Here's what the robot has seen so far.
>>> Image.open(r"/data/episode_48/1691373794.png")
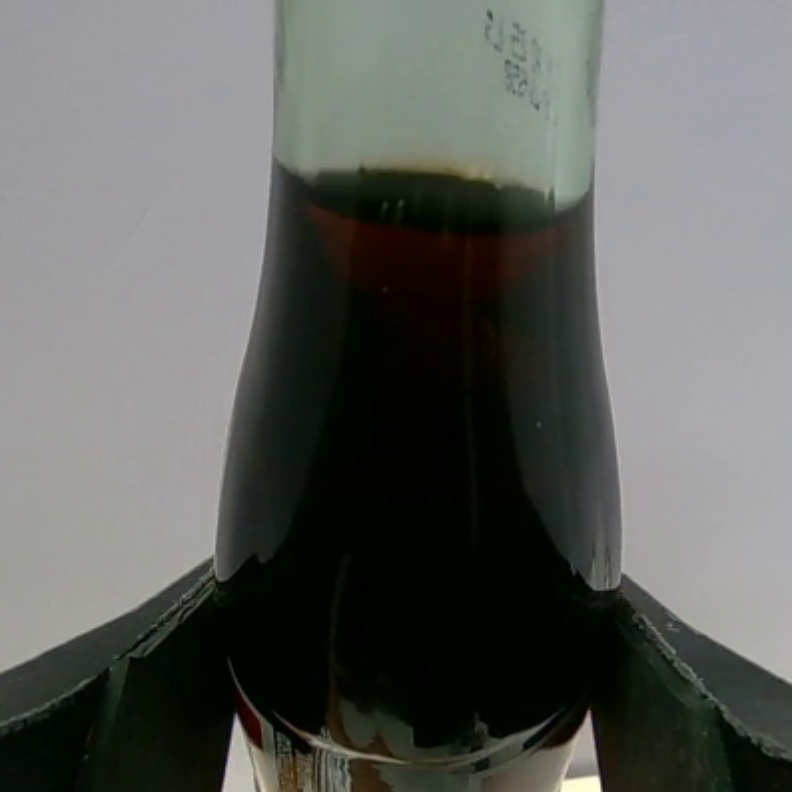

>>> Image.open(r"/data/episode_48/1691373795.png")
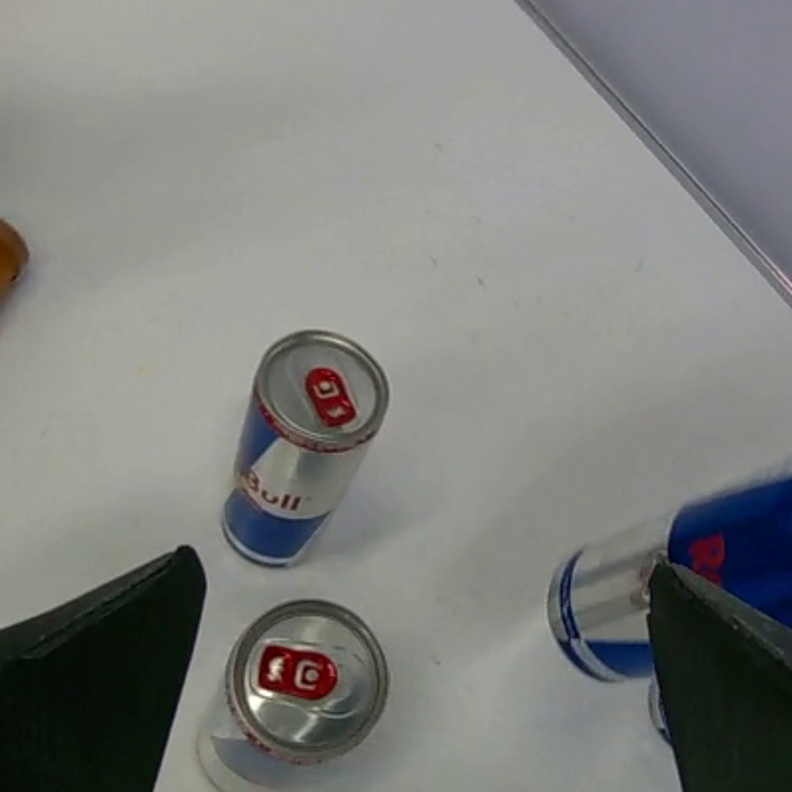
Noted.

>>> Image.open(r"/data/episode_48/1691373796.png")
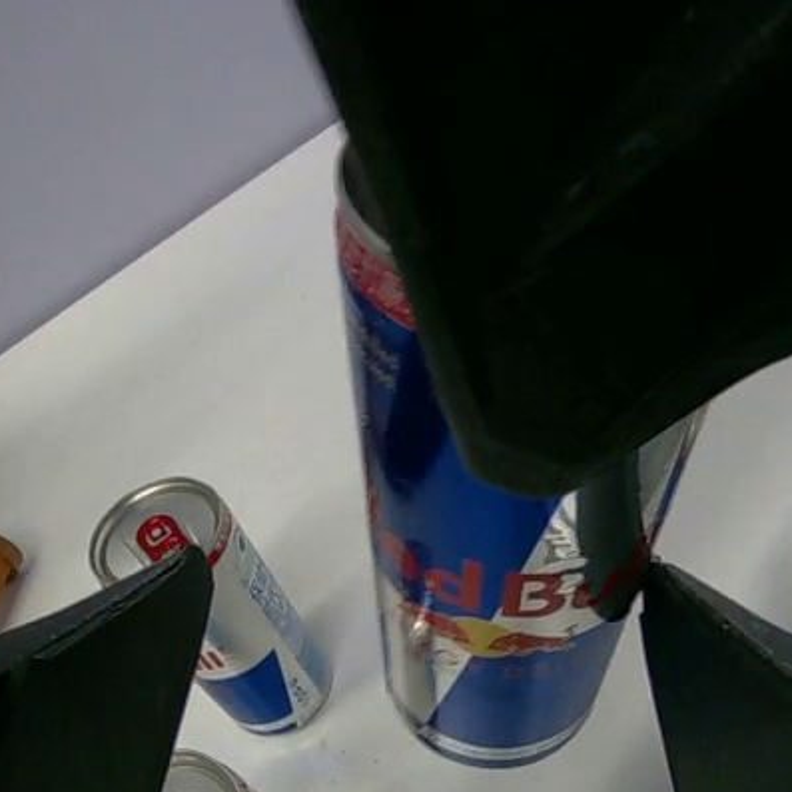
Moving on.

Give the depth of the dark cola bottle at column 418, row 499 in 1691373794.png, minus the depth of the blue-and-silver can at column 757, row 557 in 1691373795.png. -11.7 centimeters
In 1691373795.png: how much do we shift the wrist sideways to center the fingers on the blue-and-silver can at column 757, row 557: 8.7 centimeters right
